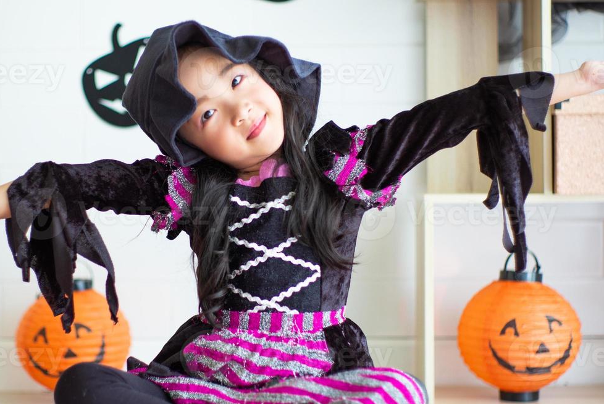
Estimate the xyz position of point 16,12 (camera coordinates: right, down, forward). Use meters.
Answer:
(-0.72, -0.48, 2.06)

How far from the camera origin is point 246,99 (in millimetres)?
1277

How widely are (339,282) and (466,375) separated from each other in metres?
0.88

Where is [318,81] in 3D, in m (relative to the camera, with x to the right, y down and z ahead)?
(0.03, -0.21, 1.44)

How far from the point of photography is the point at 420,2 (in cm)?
208

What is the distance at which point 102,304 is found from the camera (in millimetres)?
1870

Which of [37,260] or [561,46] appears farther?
[561,46]

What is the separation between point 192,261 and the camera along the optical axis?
1.40 meters

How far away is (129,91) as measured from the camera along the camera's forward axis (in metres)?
1.34

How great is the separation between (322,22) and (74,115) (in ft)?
2.18

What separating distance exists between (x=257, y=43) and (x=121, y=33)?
88 centimetres

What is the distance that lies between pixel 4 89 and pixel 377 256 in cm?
103

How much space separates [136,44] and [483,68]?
0.85 metres

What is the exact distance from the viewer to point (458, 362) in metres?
2.10

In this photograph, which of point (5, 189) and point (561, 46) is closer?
point (5, 189)

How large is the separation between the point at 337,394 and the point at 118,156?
111 centimetres

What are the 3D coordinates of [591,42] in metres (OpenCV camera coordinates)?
(0.71, -0.39, 2.08)

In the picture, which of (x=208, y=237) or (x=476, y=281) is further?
(x=476, y=281)

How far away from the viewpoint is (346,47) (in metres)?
2.08

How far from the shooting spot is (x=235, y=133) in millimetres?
1267

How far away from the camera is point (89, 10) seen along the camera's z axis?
6.78 ft
